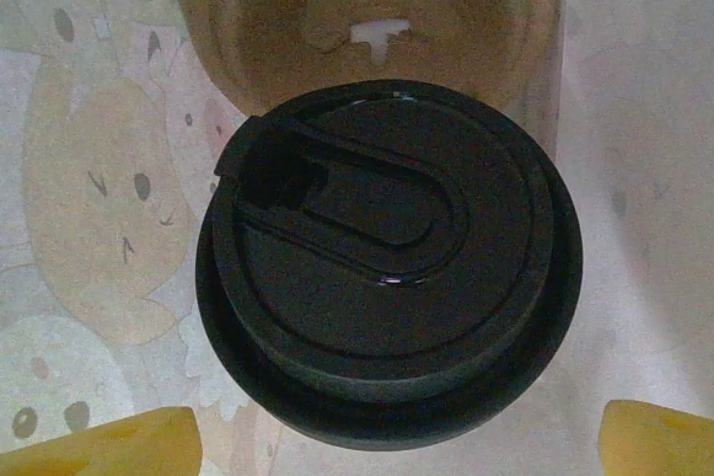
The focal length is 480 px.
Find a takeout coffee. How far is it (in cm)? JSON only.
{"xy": [387, 263], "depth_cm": 9.9}
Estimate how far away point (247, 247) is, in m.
0.099
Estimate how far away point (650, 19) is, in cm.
17.6
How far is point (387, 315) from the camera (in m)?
0.094
